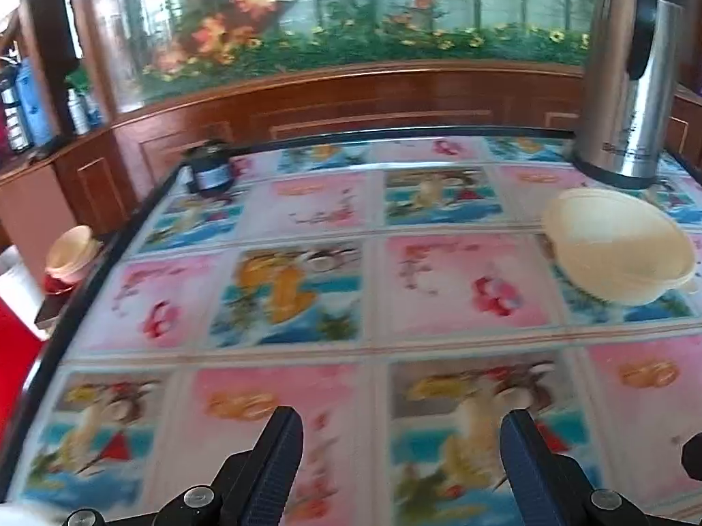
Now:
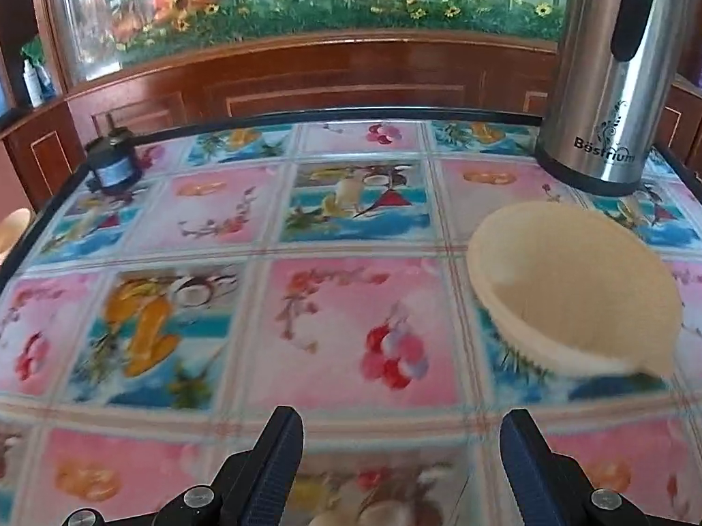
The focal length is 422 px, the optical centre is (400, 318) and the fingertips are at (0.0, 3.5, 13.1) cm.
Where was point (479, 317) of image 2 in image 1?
[552, 270]
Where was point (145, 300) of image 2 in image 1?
[275, 270]
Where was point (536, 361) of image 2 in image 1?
[599, 296]
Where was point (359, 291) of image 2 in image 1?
[460, 256]
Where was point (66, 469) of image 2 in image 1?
[218, 399]
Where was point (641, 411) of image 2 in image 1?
[678, 329]
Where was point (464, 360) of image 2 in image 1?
[548, 296]
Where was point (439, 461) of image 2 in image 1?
[544, 360]
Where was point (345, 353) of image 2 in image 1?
[460, 296]
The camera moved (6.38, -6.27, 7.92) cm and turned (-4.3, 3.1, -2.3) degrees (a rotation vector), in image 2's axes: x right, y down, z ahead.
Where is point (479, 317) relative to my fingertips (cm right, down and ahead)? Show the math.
Match in image 1: (552, 270)
Lens distortion: small
With the camera's turn undone = (552, 270) rotated by (4.3, -3.1, 2.3) degrees = (531, 244)
Disparity in y = 244 − 317 = -73 px
Pixels from centre = 244 − 318 = -74 px
Depth = (focal length × move down − pixels from centre × move ahead) ÷ disparity = (422 × (-6.27) − (-74) × 7.92) ÷ (-73) = (-2645.94 − (-586.08)) ÷ (-73) = -2059.86 ÷ (-73) = 28.2 cm
Right of the camera = (x − centre x) × depth ÷ focal length = (479 − 400) × 28.2 ÷ 422 = 5.3 cm
Down from the camera = (y − centre y) × depth ÷ focal length = (317 − 318) × 28.2 ÷ 422 = -0.1 cm
Offset = (right, down, depth) − fingertips = (5.3, -0.1, 28.2) − (0.0, 3.5, 13.1) = (5.3, -3.6, 15.1) cm
Between the fingers? no
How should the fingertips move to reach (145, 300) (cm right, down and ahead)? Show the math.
Match in image 1: (275, 270)
Lens distortion: too large to triangulate
Depth by eye ≈ 27.8 cm
Right of the camera ≈ -19.3 cm
Down from the camera ≈ -1.3 cm
Offset = (right, down, depth) − fingertips = (-19.3, -1.3, 27.8) − (0.0, 3.5, 13.1) = (-19.3, -4.8, 14.7) cm
Between the fingers? no
